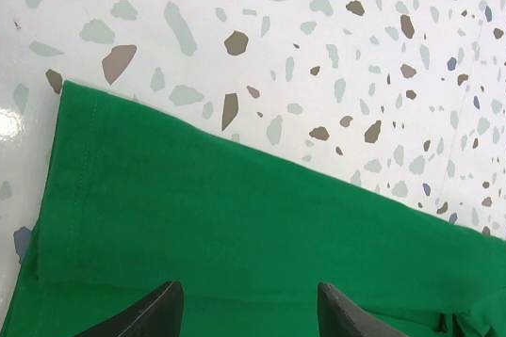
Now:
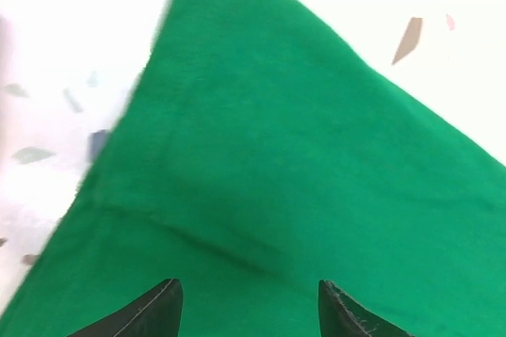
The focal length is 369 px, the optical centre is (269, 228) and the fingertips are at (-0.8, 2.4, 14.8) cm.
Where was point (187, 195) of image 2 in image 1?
[107, 258]
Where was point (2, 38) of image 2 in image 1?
out of view
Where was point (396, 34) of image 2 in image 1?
[219, 109]
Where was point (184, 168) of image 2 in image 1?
[99, 240]
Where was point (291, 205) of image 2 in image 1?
[183, 242]
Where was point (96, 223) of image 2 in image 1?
[40, 299]
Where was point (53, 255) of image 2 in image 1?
[10, 333]
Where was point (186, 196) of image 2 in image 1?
[105, 259]
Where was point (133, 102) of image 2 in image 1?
[46, 204]
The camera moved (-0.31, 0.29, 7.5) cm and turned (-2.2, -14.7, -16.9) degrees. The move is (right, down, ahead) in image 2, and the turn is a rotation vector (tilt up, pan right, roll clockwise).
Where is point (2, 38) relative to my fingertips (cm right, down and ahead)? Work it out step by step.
Same point in image 1: out of view, so can't triangulate
Estimated depth ~ 13.8 cm
Right of the camera = (x - centre x) * depth / focal length = (2 - 269) * 13.8 / 369 = -10.0 cm
Down from the camera = (y - centre y) * depth / focal length = (38 - 228) * 13.8 / 369 = -7.1 cm
From the fingertips = (right, down, depth) - fingertips = (-10.0, -7.1, 13.8) - (-0.8, 2.4, 14.8) = (-9.2, -9.5, -1.0) cm
Would the fingertips close on that exact spot? no
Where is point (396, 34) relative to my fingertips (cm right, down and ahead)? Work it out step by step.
Same point in image 1: (219, 109)
Lens distortion: small
Corrected for the turn = (219, 109) rotated by (2.2, 14.7, 16.9) degrees = (353, 96)
Shift in y = 96 - 34 = 62 px
Pixels from centre = 96 - 228 = -132 px
Depth = (focal length * move down - pixels from centre * move ahead) / shift = (369 * 0.29 - (-132) * 7.5) / 62 = (107.01 - (-990)) / 62 = 1097.01 / 62 = 17.7 cm
Right of the camera = (x - centre x) * depth / focal length = (396 - 269) * 17.7 / 369 = 6.1 cm
Down from the camera = (y - centre y) * depth / focal length = (34 - 228) * 17.7 / 369 = -9.3 cm
From the fingertips = (right, down, depth) - fingertips = (6.1, -9.3, 17.7) - (-0.8, 2.4, 14.8) = (6.9, -11.7, 2.9) cm
Would the fingertips close on that exact spot? no
